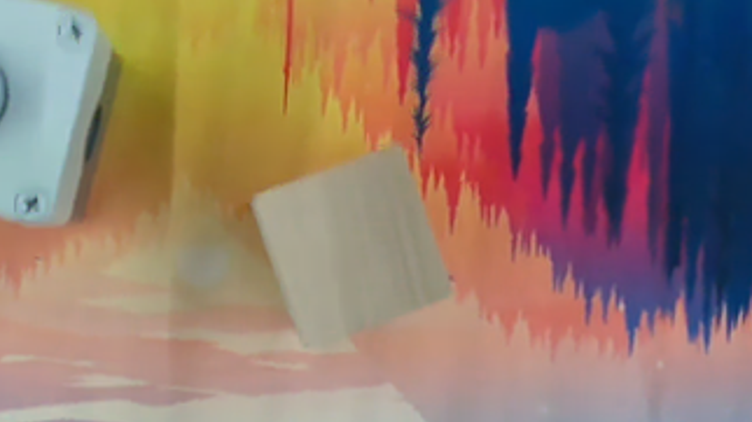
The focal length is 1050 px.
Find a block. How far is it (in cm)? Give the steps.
Pixel: (344, 222)
Edge pixels: (325, 173), (381, 324)
Size in pixels = √((381 - 325)² + (324 - 173)²) = 161 px
Physical size ≈ 5.9 cm
Distance from the camera = focal length · physical size / size in pixels = 1050 · 5.9 / 161 = 38.5 cm
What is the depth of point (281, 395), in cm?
44.1
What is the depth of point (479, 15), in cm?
44.5
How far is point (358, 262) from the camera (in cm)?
38.7
